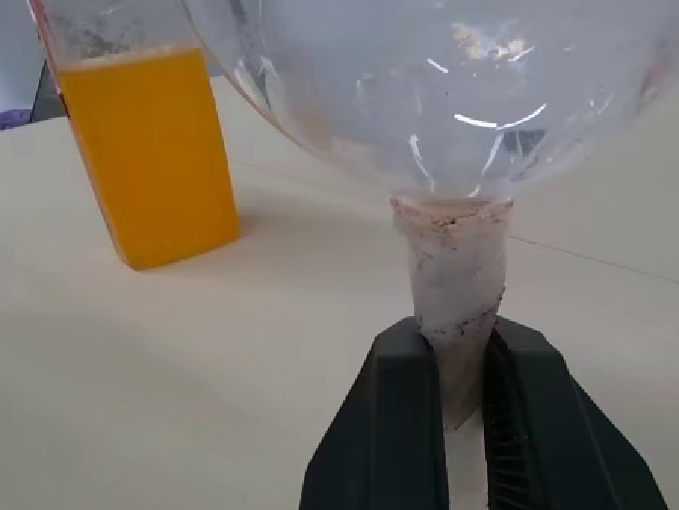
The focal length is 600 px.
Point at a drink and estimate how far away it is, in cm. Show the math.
Position in the image: (174, 221)
Edge pixels: (126, 55), (179, 258)
Span in the image = √((179 - 126)² + (258 - 55)²) = 210 px
True span ≈ 8.5 cm
Depth = focal length × true span / span in the image = 600 × 8.5 / 210 = 24.3 cm
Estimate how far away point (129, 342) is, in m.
0.204
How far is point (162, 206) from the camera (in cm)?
25.1
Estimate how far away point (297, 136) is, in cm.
8.0
